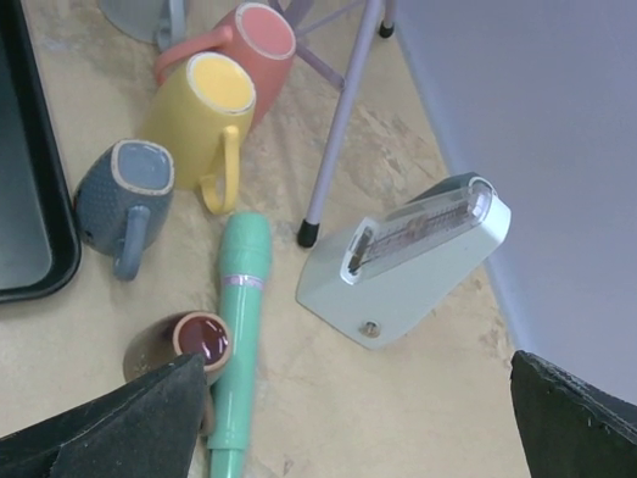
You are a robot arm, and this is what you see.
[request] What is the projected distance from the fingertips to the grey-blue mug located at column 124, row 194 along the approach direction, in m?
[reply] 0.215 metres
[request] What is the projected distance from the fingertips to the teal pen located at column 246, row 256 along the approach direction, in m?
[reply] 0.249 metres
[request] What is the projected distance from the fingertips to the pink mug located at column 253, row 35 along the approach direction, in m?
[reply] 0.381 metres
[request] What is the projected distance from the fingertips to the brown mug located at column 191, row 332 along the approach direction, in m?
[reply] 0.144 metres
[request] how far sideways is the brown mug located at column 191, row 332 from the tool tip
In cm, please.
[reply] 11.1 centimetres left
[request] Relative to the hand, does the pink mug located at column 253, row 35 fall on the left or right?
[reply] left
